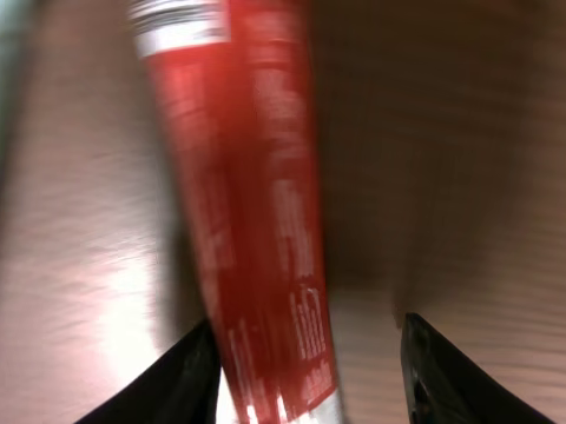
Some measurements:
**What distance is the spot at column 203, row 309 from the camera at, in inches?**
Roughly 3.7 in from the viewpoint.

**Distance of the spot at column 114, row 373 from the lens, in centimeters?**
Maybe 9.8 cm.

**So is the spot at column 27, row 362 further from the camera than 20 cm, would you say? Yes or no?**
no

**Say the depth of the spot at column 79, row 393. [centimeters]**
Approximately 9.9 cm.

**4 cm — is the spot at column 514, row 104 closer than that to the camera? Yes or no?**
no

